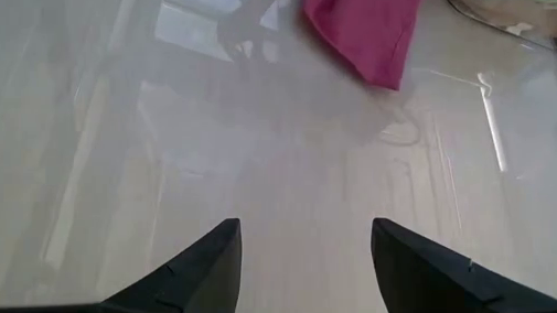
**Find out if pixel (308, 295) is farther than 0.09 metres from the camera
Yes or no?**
yes

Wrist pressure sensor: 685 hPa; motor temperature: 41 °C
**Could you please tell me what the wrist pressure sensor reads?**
685 hPa

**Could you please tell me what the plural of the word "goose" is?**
The plural of "goose" is "geese".

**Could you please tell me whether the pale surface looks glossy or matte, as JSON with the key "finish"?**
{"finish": "glossy"}

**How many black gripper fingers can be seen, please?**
Two gripper fingers

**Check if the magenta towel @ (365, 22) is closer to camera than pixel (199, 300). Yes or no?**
no

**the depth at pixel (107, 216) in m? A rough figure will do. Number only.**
0.18

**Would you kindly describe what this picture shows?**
Two black gripper fingers are held over a shiny pale surface, with a magenta cloth near the top and part of a tan and white item in the top right corner.

